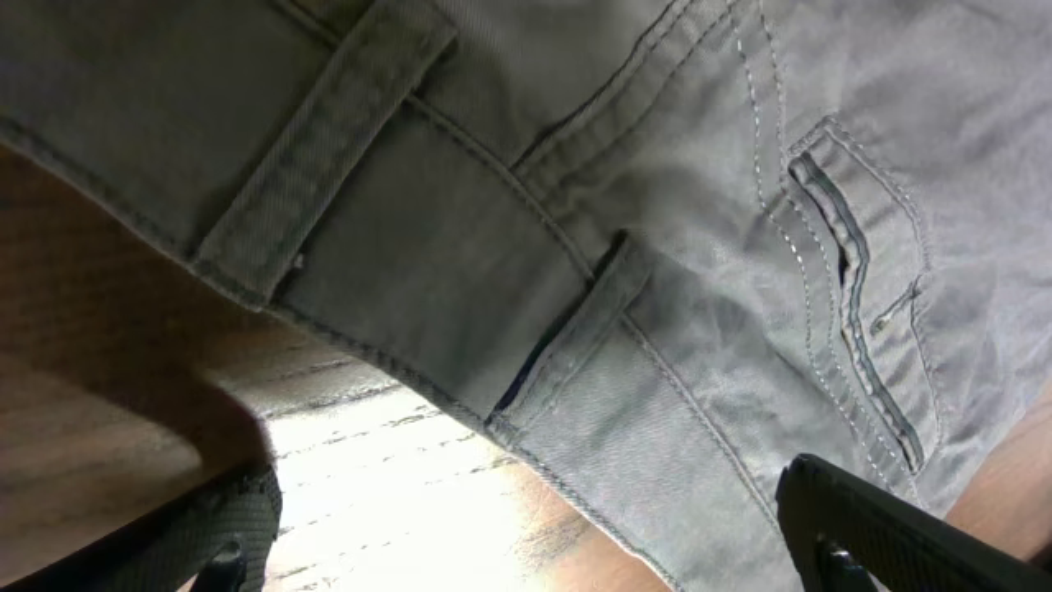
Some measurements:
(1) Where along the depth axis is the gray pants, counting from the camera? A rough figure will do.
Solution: 131 mm.
